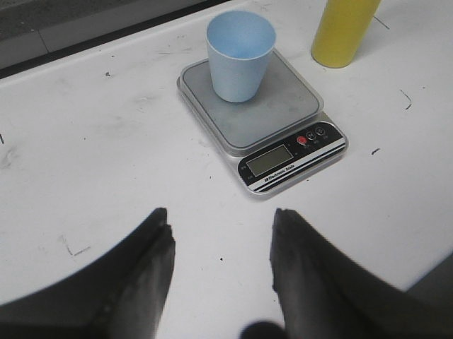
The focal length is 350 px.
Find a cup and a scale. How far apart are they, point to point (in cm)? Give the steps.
Cup: at (239, 35), depth ~ 40.6 cm
Scale: at (276, 138), depth ~ 41.5 cm
Gap in the image plane ~ 12.7 cm
Depth gap = 41.5 - 40.6 = 0.9 cm
Straight-line distance = sqrt(gap in the image plane**2 + depth gap**2) = sqrt(12.7**2 + 0.9**2) = 12.7 cm
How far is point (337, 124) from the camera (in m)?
0.46
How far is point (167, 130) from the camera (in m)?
0.44
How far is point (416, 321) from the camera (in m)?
0.06
